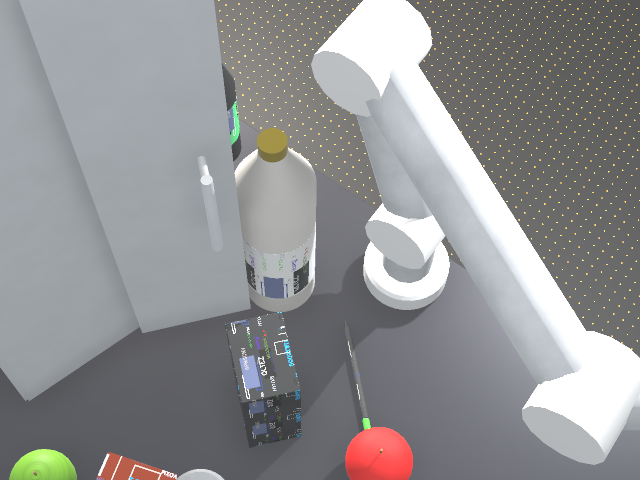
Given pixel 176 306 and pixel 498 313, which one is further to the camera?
pixel 176 306

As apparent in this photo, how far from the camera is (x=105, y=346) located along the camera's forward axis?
119.8 centimetres

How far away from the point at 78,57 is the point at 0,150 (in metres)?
0.114

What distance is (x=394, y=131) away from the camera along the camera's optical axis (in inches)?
35.92

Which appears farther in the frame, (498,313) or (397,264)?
(397,264)

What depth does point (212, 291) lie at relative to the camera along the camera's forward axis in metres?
1.162

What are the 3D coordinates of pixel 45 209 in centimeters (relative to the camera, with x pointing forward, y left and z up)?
(91.3, 25.0, 2.8)

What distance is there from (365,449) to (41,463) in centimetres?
34.8

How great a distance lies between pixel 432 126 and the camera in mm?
901

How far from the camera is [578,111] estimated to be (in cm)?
220.1

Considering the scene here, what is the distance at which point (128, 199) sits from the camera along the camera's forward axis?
3.107ft

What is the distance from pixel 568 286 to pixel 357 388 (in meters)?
0.941

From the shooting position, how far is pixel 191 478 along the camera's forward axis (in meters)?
1.011

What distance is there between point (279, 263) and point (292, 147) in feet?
3.469

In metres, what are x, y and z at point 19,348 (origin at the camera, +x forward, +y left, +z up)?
(1.068, 0.320, -0.116)

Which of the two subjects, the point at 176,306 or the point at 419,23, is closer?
the point at 419,23

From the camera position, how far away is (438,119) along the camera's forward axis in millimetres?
905

